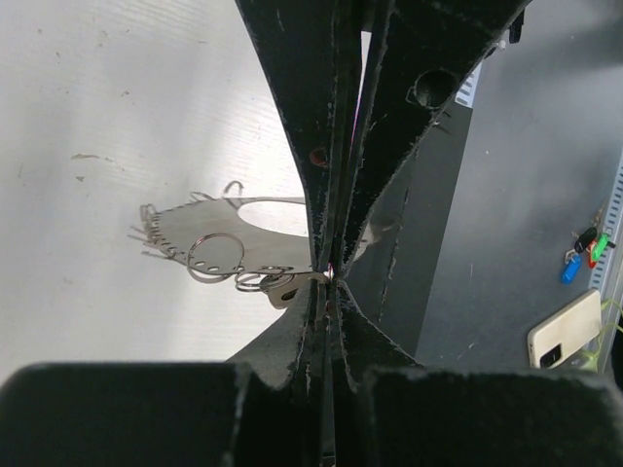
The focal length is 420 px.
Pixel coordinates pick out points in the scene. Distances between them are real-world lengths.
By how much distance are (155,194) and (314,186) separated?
0.26m

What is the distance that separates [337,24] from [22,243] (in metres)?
0.32

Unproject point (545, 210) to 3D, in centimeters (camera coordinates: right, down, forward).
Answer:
(32.4, -3.2, 56.6)

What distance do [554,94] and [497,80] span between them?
110 millimetres

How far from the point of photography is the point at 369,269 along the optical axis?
447mm

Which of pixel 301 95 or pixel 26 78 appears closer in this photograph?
pixel 301 95

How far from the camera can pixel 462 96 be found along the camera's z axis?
46.8 centimetres

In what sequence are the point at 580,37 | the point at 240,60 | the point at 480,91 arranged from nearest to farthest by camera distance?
1. the point at 240,60
2. the point at 480,91
3. the point at 580,37

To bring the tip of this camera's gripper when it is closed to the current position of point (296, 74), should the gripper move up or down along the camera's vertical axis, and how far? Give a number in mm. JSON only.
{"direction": "up", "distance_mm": 53}

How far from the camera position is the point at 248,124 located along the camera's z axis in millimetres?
368

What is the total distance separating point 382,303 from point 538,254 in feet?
0.88

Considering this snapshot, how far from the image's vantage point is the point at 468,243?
0.51m

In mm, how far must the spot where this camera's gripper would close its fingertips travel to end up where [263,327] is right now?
268

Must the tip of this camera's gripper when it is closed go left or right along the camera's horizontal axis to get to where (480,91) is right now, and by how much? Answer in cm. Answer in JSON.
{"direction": "right", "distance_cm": 19.0}

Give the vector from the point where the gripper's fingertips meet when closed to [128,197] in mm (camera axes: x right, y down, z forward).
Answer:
(-148, -47, 187)

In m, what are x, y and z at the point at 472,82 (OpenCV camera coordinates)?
(0.183, -0.172, 0.472)

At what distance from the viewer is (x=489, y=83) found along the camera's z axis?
48.4 cm

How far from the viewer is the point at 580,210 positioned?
0.60 meters

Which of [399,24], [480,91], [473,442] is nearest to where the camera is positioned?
[473,442]

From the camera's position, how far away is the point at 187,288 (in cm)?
36.6

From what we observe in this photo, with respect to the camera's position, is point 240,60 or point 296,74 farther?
point 240,60

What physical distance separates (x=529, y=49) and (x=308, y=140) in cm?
52.6

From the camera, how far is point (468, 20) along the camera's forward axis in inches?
2.70

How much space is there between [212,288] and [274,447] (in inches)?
13.31

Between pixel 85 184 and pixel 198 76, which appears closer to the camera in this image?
pixel 85 184

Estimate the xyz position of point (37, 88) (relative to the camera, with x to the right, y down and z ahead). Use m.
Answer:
(-0.190, -0.101, 0.301)

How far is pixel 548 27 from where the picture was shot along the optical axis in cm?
51.6
